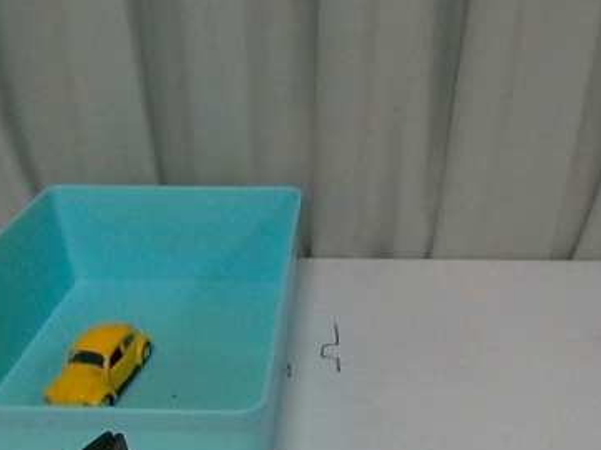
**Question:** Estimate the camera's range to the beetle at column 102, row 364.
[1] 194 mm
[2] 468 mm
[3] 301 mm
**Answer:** [2] 468 mm

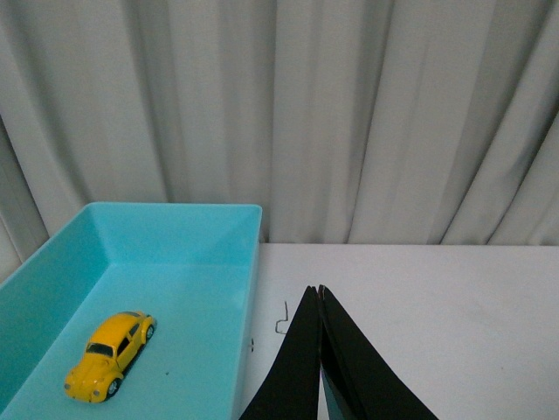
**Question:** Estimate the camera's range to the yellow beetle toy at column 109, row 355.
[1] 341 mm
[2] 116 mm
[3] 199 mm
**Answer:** [1] 341 mm

